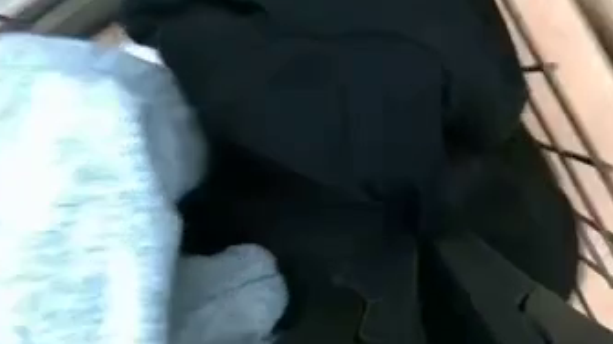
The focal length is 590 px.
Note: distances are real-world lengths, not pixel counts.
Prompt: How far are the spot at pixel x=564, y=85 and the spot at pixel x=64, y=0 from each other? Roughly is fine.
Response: 199 mm

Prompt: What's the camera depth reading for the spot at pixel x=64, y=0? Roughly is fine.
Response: 246 mm

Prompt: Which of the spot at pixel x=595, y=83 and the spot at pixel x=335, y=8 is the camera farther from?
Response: The spot at pixel x=595, y=83

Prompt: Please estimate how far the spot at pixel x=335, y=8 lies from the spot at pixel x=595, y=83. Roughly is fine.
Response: 118 mm

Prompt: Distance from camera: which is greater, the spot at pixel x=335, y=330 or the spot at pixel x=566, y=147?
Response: The spot at pixel x=566, y=147

